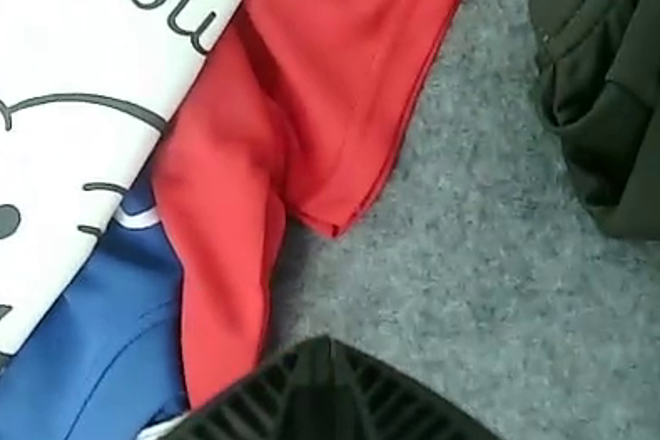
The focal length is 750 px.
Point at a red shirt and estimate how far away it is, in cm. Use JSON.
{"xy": [291, 121], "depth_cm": 24.6}
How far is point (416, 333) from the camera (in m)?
0.253
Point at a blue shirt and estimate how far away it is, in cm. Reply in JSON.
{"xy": [96, 373], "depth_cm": 22.7}
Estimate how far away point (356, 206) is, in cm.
24.7
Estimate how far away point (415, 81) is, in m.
0.250
